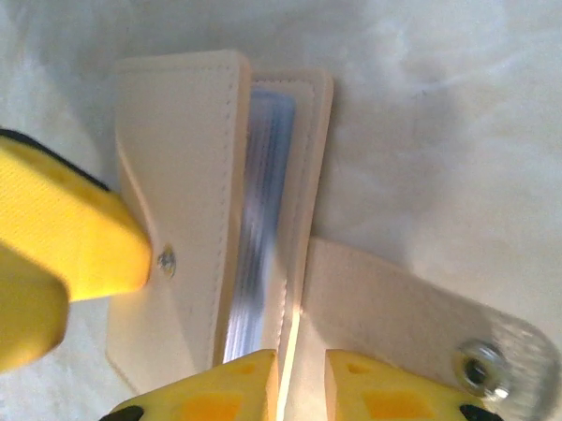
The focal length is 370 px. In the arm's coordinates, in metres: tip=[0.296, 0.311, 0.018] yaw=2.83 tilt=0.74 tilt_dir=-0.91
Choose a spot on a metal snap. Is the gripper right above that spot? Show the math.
Metal snap: pixel (482, 365)
Going straight down, the gripper lands at: (316, 359)
Error right in the image ≈ 0.040 m
Error up in the image ≈ 0.008 m
Image right, in the arm's axes = (cos(yaw), sin(yaw)) = (cos(2.83), sin(2.83)) = (-0.952, 0.307)
Image up, in the arm's axes = (-sin(yaw), cos(yaw)) = (-0.307, -0.952)
Move = error right · image right + error up · image up = 0.040 · (-0.952, 0.307) + 0.008 · (-0.307, -0.952) = (-0.041, 0.005) m
Target = tip + move = (0.296, 0.311) + (-0.041, 0.005) = (0.255, 0.316) m
Distance to move = √((-0.041)² + 0.005²) = 0.041 m
Lined up (within 0.02 m)? 0.041 ≥ 0.02, so no
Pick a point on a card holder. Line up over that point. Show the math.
Card holder: pixel (173, 140)
Going straight down, the gripper lands at: (316, 359)
Error right in the image ≈ -0.032 m
Error up in the image ≈ 0.058 m
Image right, in the arm's axes = (cos(yaw), sin(yaw)) = (cos(2.83), sin(2.83)) = (-0.952, 0.307)
Image up, in the arm's axes = (-sin(yaw), cos(yaw)) = (-0.307, -0.952)
Move = error right · image right + error up · image up = -0.032 · (-0.952, 0.307) + 0.058 · (-0.307, -0.952) = (0.013, -0.065) m
Target = tip + move = (0.296, 0.311) + (0.013, -0.065) = (0.309, 0.246) m
Distance to move = √(0.013² + (-0.065)²) = 0.066 m
Lined up before moving (within 0.02 m)? 0.066 ≥ 0.02, so no
